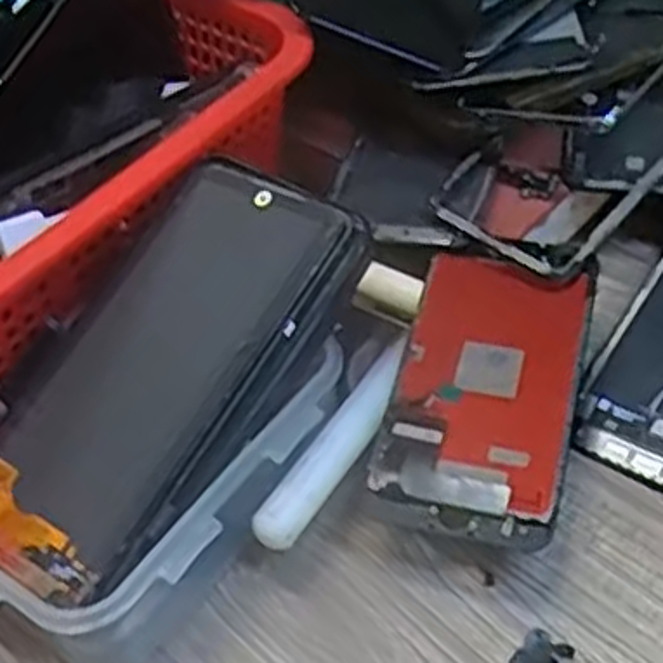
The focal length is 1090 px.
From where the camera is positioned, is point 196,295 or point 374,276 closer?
point 196,295

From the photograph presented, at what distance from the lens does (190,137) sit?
1.301 feet

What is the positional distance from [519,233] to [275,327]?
13.2 cm

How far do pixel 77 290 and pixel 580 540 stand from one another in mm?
198

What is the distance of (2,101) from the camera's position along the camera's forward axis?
1.302ft

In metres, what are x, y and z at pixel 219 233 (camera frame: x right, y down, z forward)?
(-0.039, -0.034, 0.374)

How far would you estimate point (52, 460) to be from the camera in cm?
35.4

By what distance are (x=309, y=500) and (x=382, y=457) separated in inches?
1.14

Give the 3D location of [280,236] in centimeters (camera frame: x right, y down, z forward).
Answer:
(-1.7, -3.2, 36.6)

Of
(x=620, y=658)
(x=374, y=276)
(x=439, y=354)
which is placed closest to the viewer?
(x=620, y=658)

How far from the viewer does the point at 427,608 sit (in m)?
0.36

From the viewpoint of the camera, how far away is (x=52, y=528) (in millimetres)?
339

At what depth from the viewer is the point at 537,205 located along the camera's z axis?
446 mm

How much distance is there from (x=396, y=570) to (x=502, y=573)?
0.118ft

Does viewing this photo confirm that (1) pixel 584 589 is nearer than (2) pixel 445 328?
Yes

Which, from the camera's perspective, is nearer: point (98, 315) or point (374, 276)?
point (98, 315)

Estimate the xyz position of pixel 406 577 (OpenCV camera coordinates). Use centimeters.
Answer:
(2.6, 8.4, 37.3)

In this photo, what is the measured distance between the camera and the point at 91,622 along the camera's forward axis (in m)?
0.32

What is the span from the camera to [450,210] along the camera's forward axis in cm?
42.7

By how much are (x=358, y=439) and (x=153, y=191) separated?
0.12 meters

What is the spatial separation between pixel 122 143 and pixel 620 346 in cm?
20.6

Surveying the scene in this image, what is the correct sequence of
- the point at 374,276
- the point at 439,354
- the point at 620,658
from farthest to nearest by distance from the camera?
1. the point at 374,276
2. the point at 439,354
3. the point at 620,658

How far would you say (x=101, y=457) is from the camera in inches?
13.65
